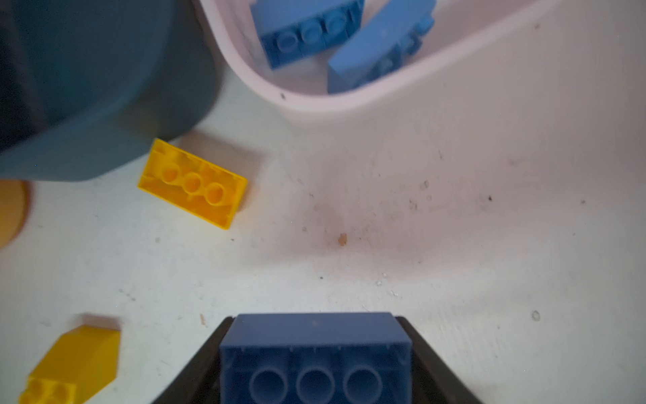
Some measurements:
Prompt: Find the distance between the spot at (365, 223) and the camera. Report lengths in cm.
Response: I'd say 15.1 centimeters.

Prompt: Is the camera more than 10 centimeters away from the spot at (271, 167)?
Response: Yep.

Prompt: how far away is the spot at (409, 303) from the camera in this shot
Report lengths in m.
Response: The camera is 0.147 meters from the spot at (409, 303).

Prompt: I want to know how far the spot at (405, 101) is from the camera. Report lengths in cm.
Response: Roughly 15.3 centimeters from the viewpoint.

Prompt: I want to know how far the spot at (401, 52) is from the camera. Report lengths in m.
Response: I'd estimate 0.126 meters.

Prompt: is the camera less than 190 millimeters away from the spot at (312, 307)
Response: Yep.

